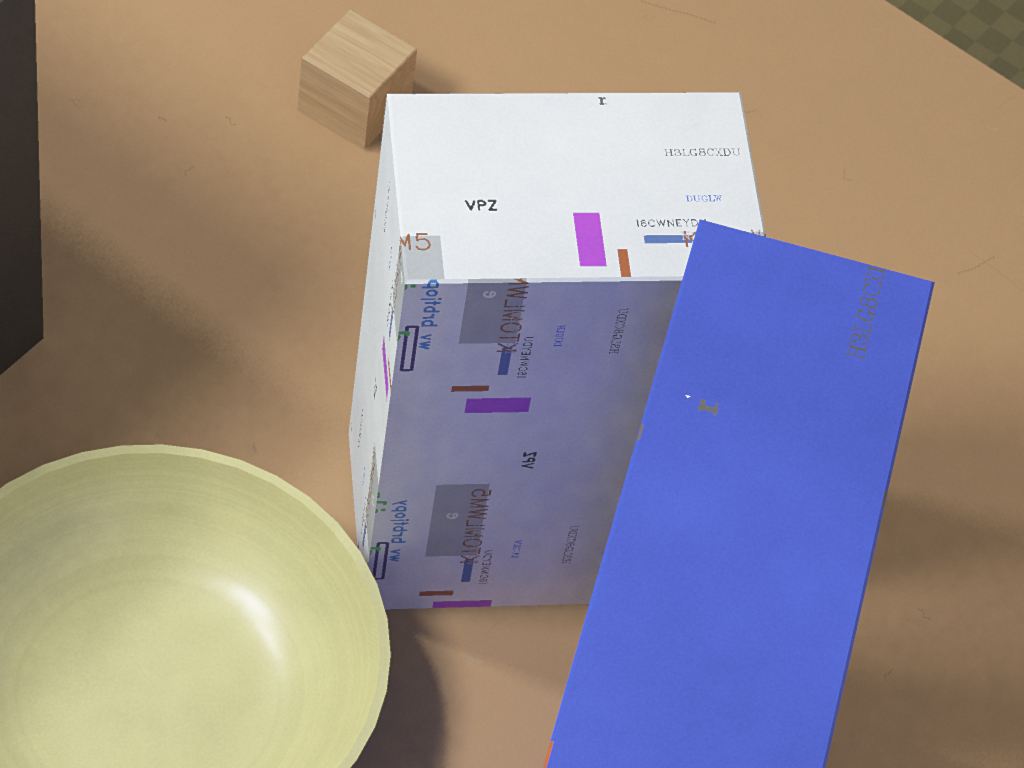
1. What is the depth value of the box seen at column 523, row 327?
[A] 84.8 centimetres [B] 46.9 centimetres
A
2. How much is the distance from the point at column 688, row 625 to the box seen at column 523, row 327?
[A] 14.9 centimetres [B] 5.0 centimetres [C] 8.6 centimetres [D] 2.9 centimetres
A
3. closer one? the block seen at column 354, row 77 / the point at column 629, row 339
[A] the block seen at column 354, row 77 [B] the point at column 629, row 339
B
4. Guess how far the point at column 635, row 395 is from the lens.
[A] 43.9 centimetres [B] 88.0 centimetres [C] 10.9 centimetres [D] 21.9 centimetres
B
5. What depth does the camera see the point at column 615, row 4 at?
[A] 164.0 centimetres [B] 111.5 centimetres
B
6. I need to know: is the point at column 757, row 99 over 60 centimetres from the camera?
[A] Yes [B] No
A
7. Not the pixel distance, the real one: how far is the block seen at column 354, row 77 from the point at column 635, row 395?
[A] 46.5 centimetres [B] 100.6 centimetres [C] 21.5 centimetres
C
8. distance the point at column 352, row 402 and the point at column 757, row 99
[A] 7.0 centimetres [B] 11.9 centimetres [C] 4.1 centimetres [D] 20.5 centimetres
D
